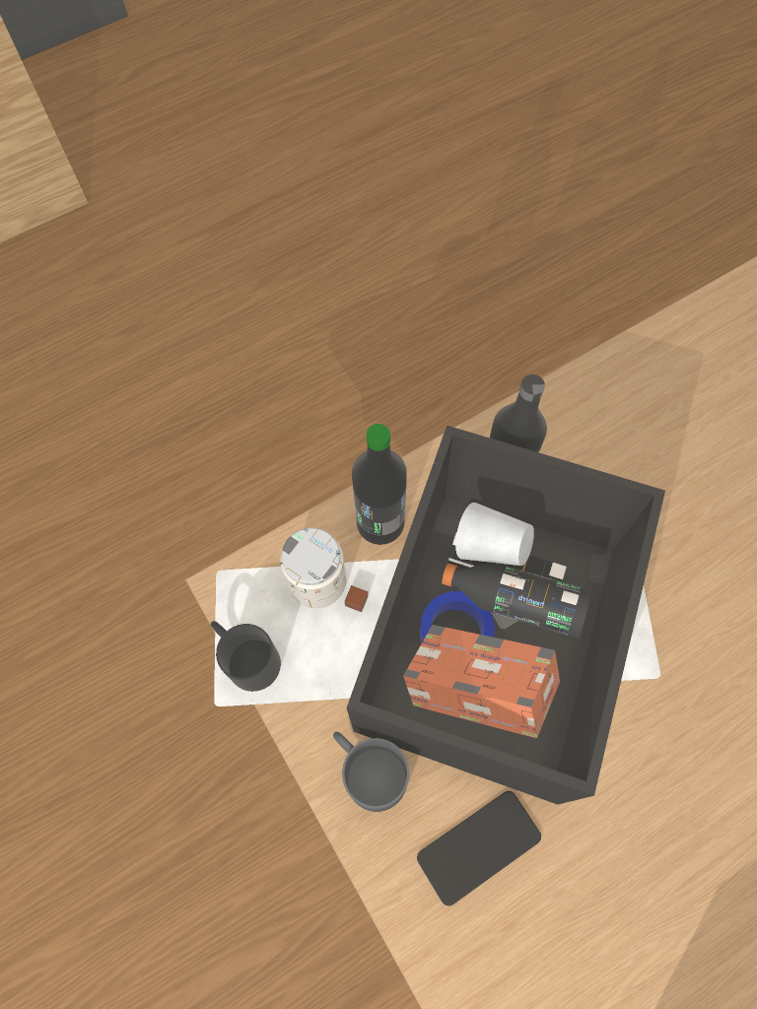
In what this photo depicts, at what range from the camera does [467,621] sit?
1.233 meters

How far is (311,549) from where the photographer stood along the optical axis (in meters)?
1.151

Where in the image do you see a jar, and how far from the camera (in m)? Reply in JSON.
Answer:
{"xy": [313, 568], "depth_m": 1.141}

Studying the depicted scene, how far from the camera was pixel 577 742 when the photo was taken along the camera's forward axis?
1.068 m

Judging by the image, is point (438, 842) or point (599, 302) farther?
point (599, 302)

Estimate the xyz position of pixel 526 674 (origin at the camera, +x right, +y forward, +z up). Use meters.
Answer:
(0.185, 1.024, -0.212)

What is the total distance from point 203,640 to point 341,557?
91.3 centimetres

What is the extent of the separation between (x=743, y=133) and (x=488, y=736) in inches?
89.19

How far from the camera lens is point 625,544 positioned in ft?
3.858

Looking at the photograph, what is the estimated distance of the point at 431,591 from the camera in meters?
1.251

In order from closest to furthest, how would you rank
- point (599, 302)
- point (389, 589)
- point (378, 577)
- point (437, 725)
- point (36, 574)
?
point (389, 589)
point (437, 725)
point (378, 577)
point (36, 574)
point (599, 302)

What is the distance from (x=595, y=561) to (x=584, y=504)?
0.472 ft

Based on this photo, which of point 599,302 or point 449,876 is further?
point 599,302

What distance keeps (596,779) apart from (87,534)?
4.988 feet

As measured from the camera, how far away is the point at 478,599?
1.106 meters

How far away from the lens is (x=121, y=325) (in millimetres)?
2312

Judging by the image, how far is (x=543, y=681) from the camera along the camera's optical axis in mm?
1015

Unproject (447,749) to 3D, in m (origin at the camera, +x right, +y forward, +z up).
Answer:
(0.084, 1.002, -0.299)

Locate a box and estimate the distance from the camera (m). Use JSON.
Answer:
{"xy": [484, 679], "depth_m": 1.033}
